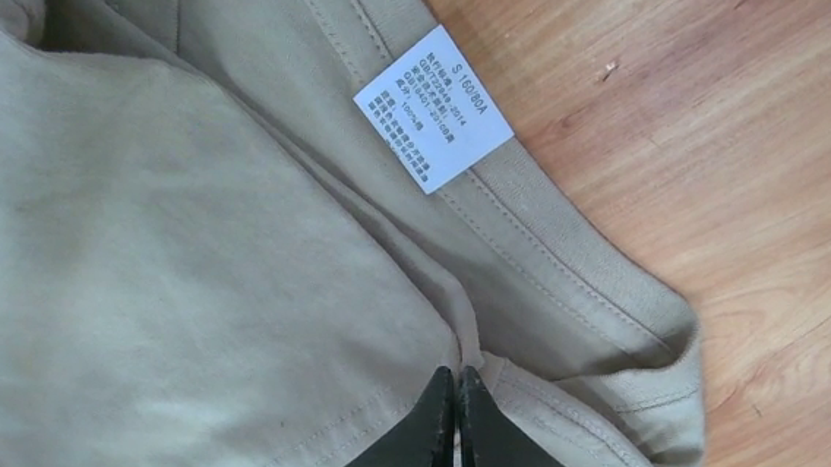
Which is further off, the tan t-shirt @ (236, 289) or the small white label @ (430, 109)? Reply in plain English.
The tan t-shirt, by depth.
How broad is the small white label @ (430, 109)? Reply in plain English.
Best guess: 2.9 cm.
